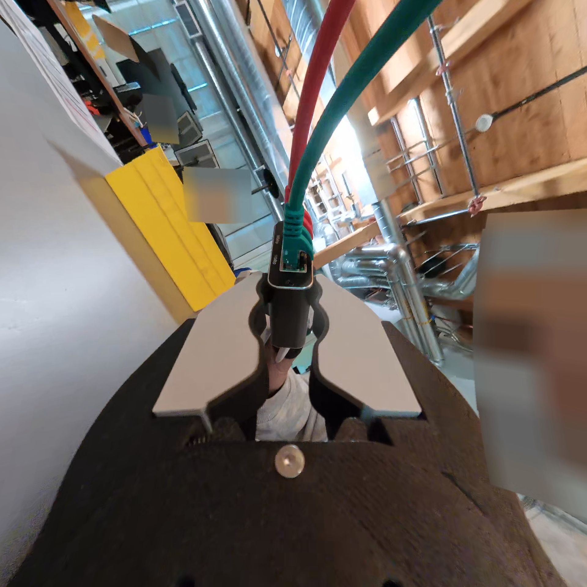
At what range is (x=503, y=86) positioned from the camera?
78.95 inches

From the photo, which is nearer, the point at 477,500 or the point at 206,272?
the point at 477,500

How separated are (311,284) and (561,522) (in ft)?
1.15

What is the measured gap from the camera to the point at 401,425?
0.197 feet

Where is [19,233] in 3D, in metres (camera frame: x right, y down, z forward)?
(-0.168, -0.037, 0.151)

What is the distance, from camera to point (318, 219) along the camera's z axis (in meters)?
4.80

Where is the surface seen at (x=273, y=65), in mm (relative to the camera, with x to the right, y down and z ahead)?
(-386, -4326, 4681)

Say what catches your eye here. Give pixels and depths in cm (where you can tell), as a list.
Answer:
- small black switch [287, 312]: 13.1 cm
- green cord [320, 133]
- red cord [306, 105]

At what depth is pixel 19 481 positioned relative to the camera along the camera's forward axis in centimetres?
8.6

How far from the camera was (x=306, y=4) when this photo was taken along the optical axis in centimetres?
225.3

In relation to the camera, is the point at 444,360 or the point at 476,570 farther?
the point at 444,360

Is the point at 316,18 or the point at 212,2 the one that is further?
the point at 212,2

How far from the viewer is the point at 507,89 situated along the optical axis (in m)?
1.99

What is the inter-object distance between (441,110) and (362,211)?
131.2cm

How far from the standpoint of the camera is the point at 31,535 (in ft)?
0.27

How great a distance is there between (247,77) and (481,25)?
4.08 metres

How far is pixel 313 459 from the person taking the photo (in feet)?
0.17

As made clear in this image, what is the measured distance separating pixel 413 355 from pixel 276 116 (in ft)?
17.96
